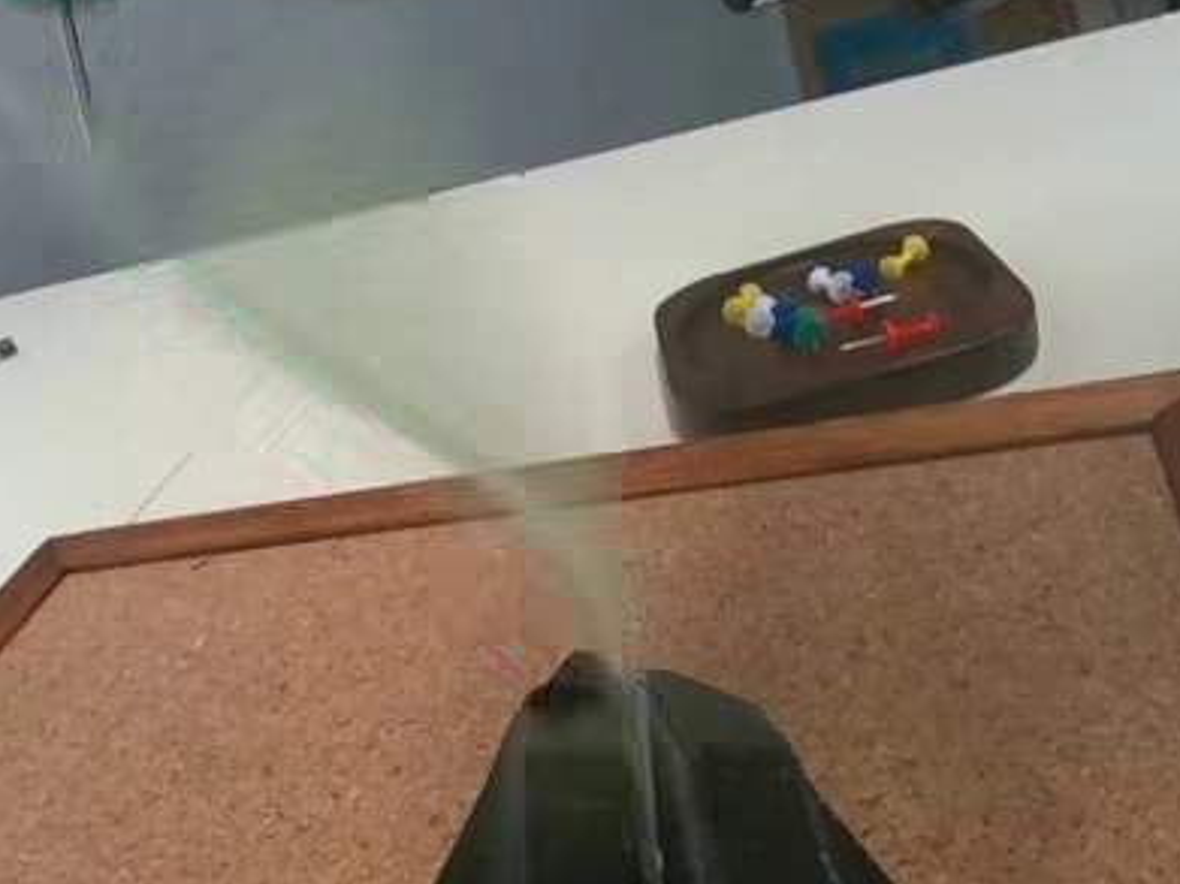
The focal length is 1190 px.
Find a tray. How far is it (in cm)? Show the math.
Position in the image: (976, 354)
Opposite edges: (660, 351), (1033, 296)
Span in pixels = √((1033 − 660)² + (351 − 296)²) = 377 px
Actual span ≈ 9.2 cm
Depth = focal length × actual span ÷ span in pixels = 1190 × 9.2 ÷ 377 = 29.0 cm
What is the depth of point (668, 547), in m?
0.237
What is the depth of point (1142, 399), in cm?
22.6
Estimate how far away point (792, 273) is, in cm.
33.8
